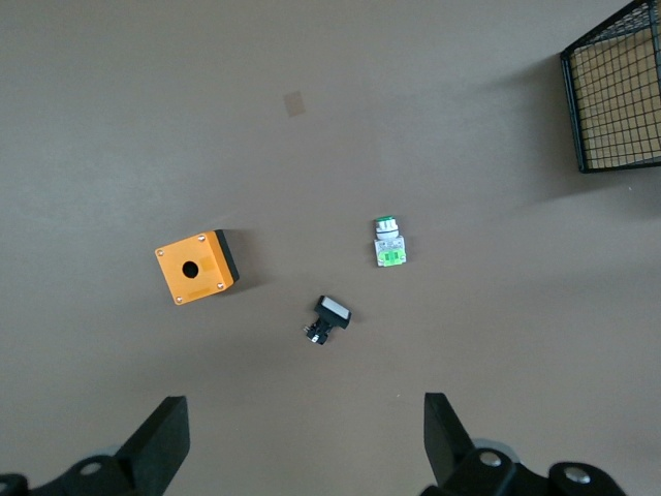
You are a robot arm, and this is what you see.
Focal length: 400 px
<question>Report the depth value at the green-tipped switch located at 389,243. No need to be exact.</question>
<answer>52 centimetres</answer>
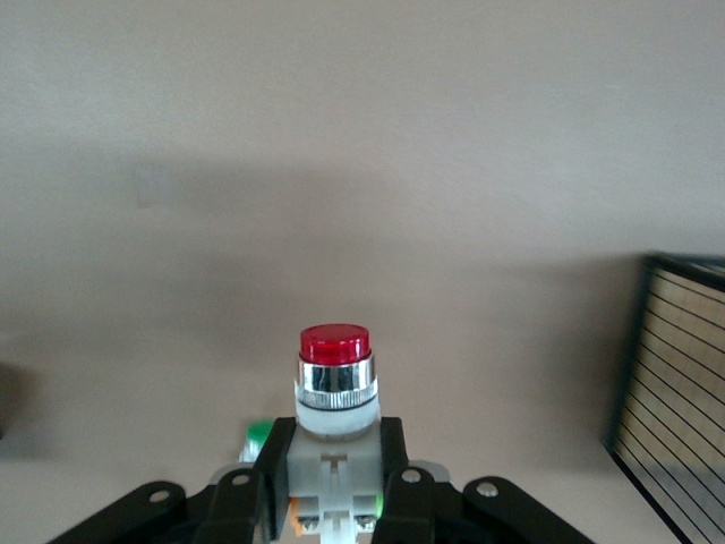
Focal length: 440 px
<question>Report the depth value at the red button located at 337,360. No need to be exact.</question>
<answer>14 centimetres</answer>
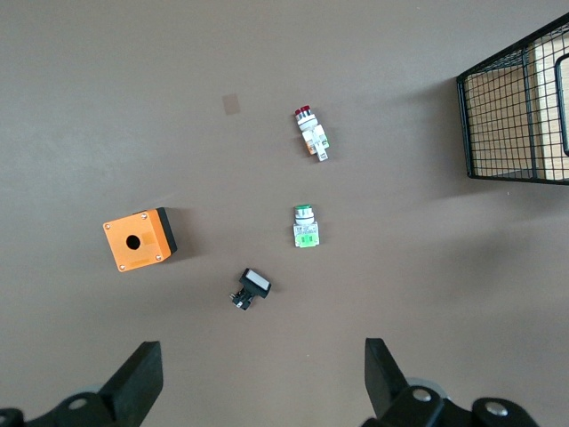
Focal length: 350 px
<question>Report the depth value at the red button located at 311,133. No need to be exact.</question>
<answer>50 centimetres</answer>
